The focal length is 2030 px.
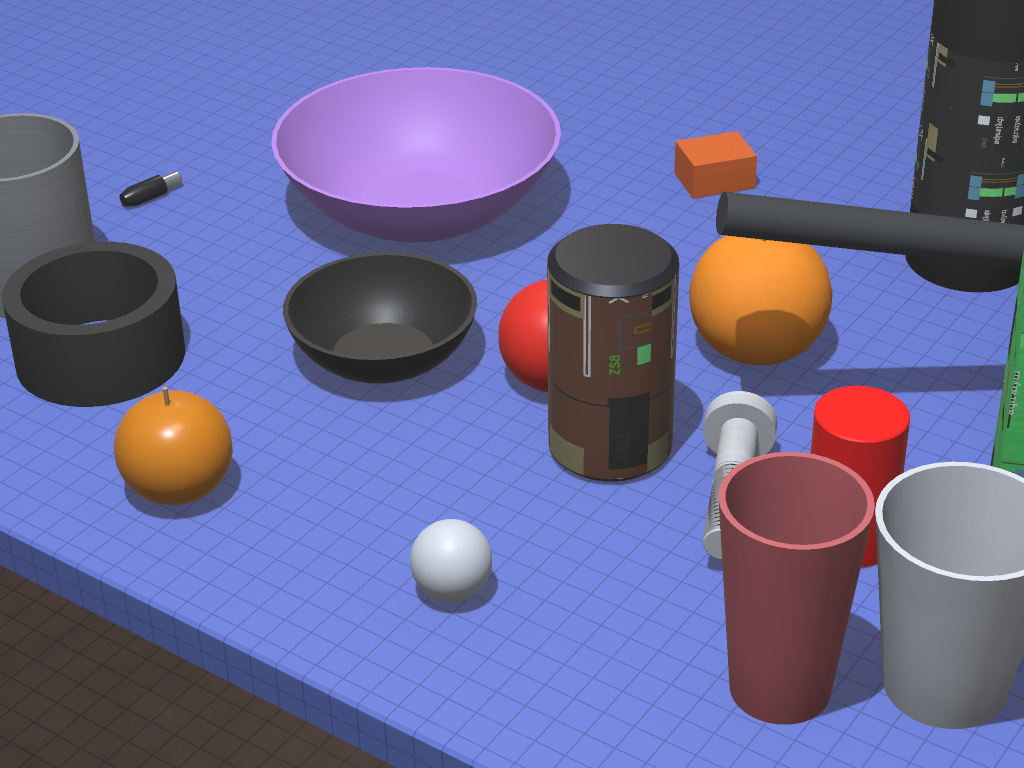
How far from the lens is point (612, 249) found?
101.5 centimetres

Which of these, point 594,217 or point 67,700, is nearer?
point 594,217

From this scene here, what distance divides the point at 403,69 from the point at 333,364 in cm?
30.1

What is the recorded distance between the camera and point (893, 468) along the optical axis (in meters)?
0.97

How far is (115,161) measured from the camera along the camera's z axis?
1.34 m

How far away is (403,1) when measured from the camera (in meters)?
1.54

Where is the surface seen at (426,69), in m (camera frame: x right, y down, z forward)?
(-0.056, -0.206, 1.328)

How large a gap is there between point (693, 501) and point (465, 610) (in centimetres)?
14.2

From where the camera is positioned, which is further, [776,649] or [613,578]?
[613,578]

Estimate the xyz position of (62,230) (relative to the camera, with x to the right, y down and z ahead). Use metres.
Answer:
(-0.260, -0.089, 1.173)

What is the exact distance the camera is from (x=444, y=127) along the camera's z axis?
4.363ft

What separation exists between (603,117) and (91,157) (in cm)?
34.5

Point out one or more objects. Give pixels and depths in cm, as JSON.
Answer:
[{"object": "bolt", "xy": [733, 443], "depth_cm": 103.7}]

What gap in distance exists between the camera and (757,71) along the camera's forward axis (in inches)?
56.46

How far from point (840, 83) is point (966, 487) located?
568 mm

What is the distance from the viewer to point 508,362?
110.6 centimetres

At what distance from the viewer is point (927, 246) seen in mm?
1025

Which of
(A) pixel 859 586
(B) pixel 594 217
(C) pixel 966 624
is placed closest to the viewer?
(C) pixel 966 624
